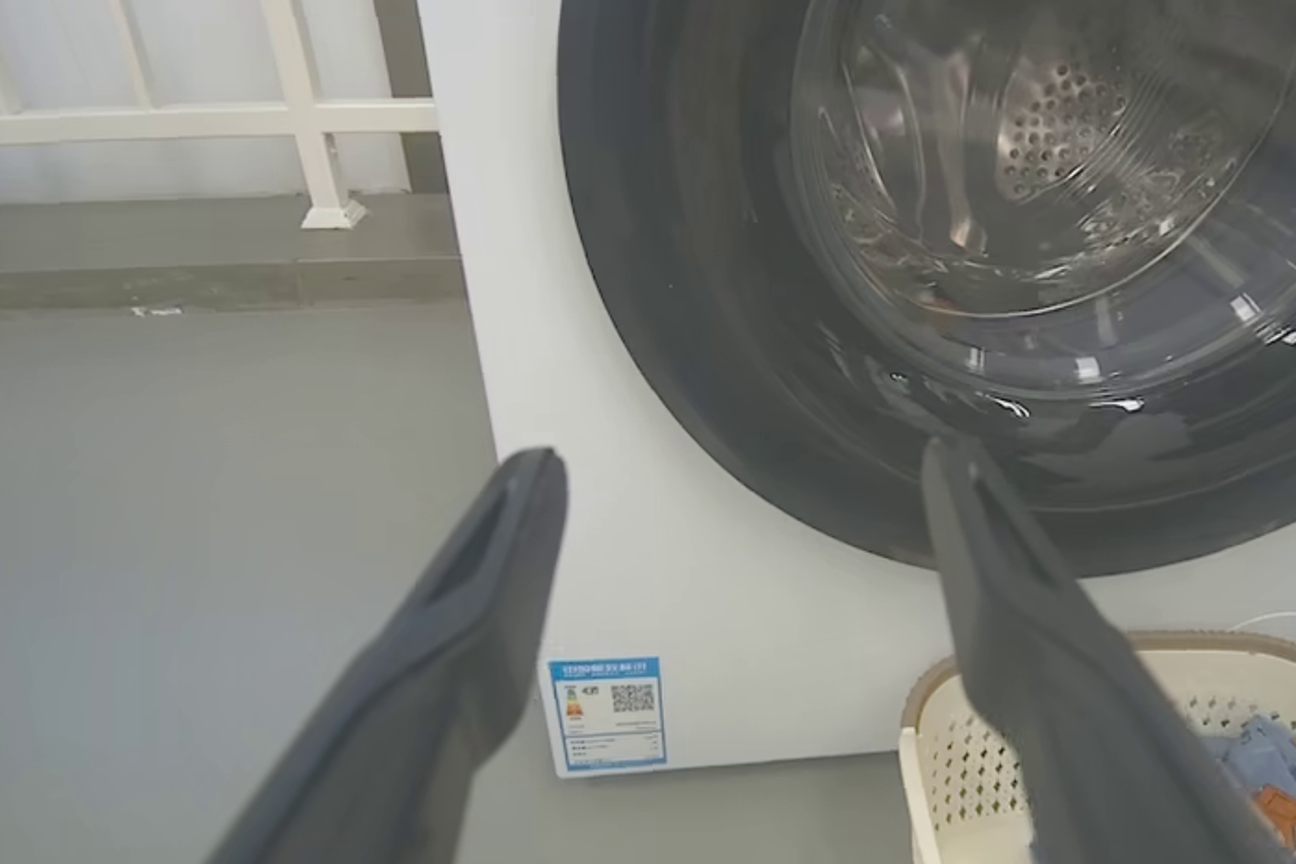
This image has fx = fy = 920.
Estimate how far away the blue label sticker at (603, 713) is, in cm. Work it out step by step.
Physical size ≈ 6.2 cm
Endpoints: (556, 717), (661, 710)
Size in the image = √((661 - 556)² + (717 - 710)²) = 105 px
Depth = focal length · physical size / size in the image = 920 · 6.2 / 105 = 54.3 cm
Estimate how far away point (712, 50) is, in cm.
35.7
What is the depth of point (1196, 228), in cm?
47.9
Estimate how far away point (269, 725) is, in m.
0.623
